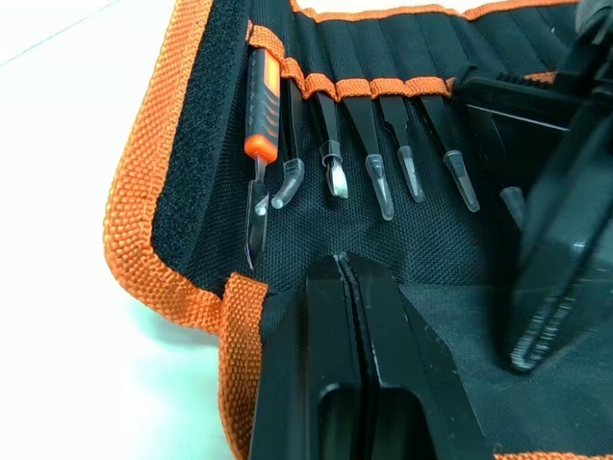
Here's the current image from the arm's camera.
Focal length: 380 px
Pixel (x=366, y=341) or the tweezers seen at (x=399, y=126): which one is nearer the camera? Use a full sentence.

Looking at pixel (x=366, y=341) and the tweezers seen at (x=399, y=126), the camera sits closer to pixel (x=366, y=341).

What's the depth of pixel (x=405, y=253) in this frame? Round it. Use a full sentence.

From the viewpoint of this photo, pixel (x=405, y=253) is 11 centimetres away.

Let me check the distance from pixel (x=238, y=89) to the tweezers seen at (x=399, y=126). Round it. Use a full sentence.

The distance of pixel (x=238, y=89) from the tweezers seen at (x=399, y=126) is about 6 centimetres.

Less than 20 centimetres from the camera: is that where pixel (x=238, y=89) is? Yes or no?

Yes.

